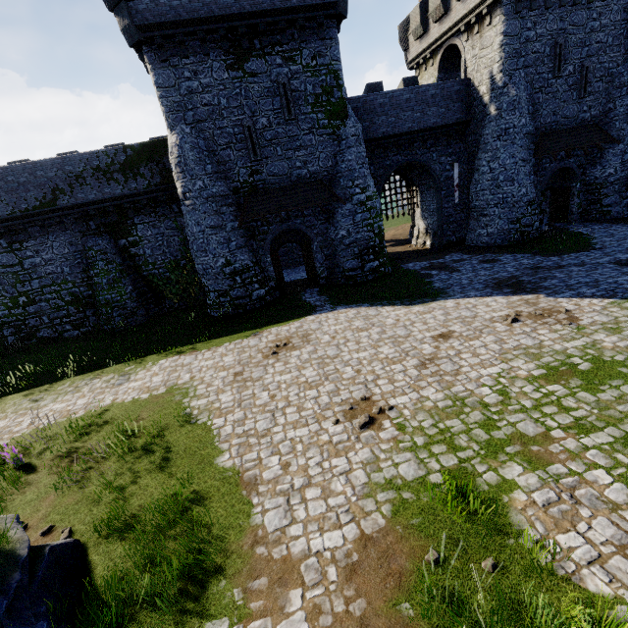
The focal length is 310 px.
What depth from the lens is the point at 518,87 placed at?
19234 millimetres

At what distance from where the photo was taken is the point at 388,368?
980 cm

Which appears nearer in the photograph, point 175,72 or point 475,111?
point 175,72

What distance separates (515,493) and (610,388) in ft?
13.4

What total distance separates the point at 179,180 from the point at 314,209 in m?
7.64

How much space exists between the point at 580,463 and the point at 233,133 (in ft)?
62.6

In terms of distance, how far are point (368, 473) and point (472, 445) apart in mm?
2254

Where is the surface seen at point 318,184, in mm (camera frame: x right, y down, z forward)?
(258, -7538, 18344)

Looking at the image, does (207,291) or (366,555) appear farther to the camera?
(207,291)

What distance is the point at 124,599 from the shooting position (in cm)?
495

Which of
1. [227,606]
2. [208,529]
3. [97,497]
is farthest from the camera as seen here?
[97,497]

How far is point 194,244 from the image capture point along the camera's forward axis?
17.7 meters

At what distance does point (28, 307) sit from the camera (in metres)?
20.0

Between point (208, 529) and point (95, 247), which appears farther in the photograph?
point (95, 247)

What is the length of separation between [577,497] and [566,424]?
186 centimetres

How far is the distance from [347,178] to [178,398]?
15.1m

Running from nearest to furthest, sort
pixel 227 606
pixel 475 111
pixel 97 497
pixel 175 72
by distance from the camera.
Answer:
pixel 227 606 → pixel 97 497 → pixel 175 72 → pixel 475 111

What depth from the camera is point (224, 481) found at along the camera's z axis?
6.95 m

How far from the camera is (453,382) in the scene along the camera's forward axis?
857 centimetres

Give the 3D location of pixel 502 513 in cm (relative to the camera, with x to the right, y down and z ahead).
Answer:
(315, 333, 524)

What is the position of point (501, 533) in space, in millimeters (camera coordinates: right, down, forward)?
(2971, 3468, 4965)

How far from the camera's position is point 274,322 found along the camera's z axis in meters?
15.9

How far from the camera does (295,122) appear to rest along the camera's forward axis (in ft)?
57.1
